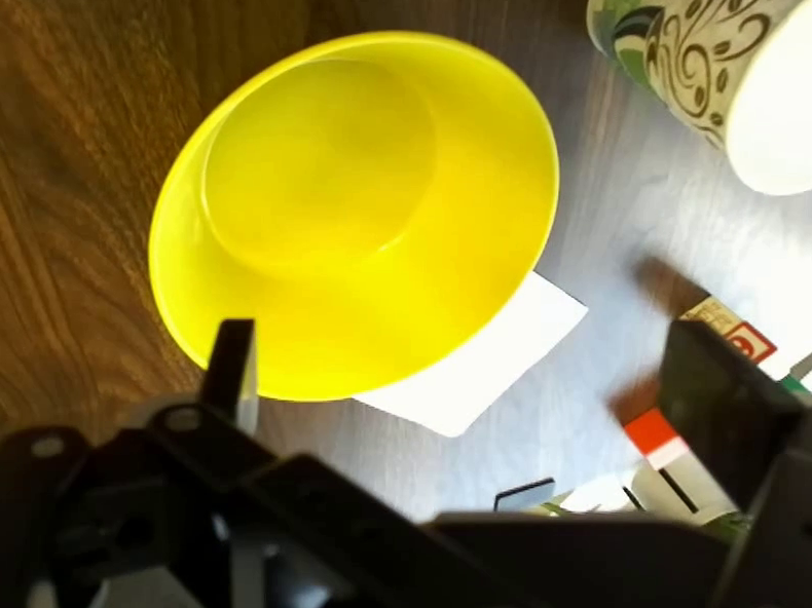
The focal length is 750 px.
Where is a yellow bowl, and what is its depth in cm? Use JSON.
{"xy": [358, 204], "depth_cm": 37.4}
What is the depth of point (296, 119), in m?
0.337
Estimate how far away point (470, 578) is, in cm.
7.5
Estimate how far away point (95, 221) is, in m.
0.342
